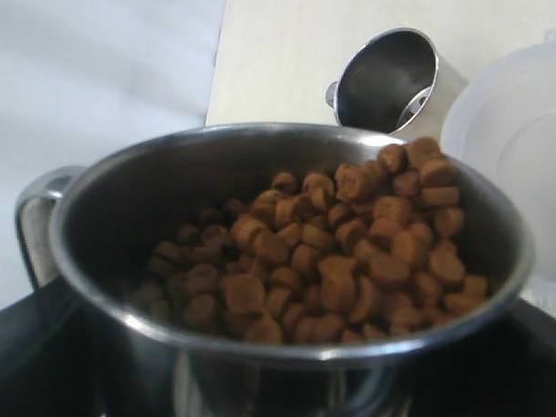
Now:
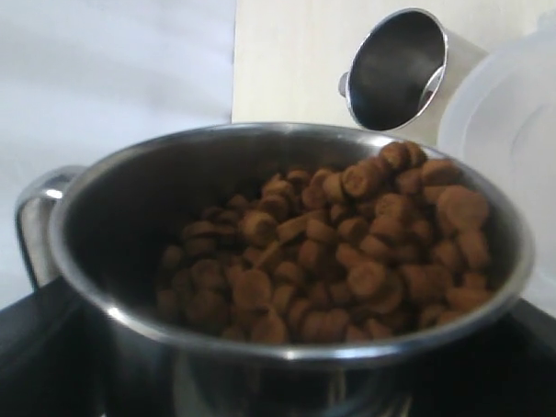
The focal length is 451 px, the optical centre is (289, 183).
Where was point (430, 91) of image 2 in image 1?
[410, 111]
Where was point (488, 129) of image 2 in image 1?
[485, 134]
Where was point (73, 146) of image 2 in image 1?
[40, 125]
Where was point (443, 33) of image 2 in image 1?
[435, 54]
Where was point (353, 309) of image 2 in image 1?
moved
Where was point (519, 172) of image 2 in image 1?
[506, 180]
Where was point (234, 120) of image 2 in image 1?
[210, 121]
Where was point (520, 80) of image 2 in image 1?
[520, 91]
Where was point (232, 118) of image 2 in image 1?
[207, 119]
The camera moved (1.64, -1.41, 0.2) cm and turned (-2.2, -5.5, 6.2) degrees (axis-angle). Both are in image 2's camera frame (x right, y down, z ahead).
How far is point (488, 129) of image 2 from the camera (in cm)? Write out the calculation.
Same point in image 1: (485, 134)
Lens distortion: small
Corrected for the turn = (485, 134) rotated by (2.2, 5.5, -6.2) degrees = (532, 89)
Disparity in x = 532 - 488 = 44 px
Pixels from centre = 532 - 289 = 243 px
Depth = (focal length * move right - pixels from centre * move ahead) / disparity = (451 * 1.64 - 243 * 0.2) / 44 = (739.64 - 48.6) / 44 = 691.04 / 44 = 15.7 cm
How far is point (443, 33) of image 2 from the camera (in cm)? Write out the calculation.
Same point in image 1: (435, 54)
Lens distortion: small
Corrected for the turn = (435, 54) rotated by (2.2, 5.5, -6.2) degrees = (470, 12)
Disparity in x = 470 - 443 = 27 px
Pixels from centre = 470 - 289 = 181 px
Depth = (focal length * move right - pixels from centre * move ahead) / disparity = (451 * 1.64 - 181 * 0.2) / 27 = (739.64 - 36.2) / 27 = 703.44 / 27 = 26.1 cm
